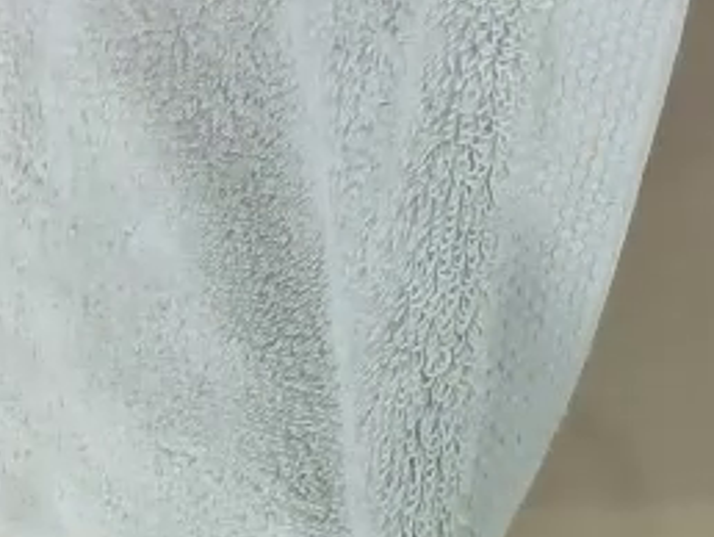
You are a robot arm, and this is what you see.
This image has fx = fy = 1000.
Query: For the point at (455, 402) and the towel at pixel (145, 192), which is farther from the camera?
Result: It's the towel at pixel (145, 192).
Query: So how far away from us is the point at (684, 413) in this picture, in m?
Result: The point at (684, 413) sits about 0.23 m away.
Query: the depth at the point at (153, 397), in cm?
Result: About 25 cm.
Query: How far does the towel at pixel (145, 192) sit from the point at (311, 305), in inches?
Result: It's about 2 in.
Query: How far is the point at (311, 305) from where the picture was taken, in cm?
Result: Roughly 24 cm from the viewpoint.
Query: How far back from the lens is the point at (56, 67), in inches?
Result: Around 9 in.
